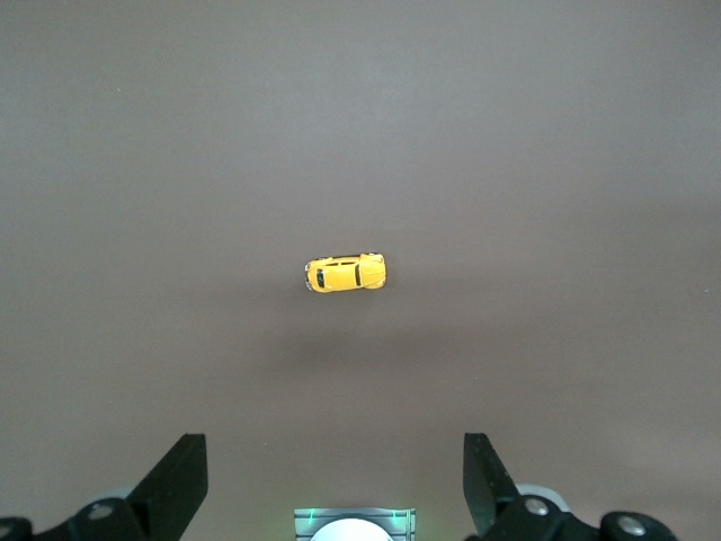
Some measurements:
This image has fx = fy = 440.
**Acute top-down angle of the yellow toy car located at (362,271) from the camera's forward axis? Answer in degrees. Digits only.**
85

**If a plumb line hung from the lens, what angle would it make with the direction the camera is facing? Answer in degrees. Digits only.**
12

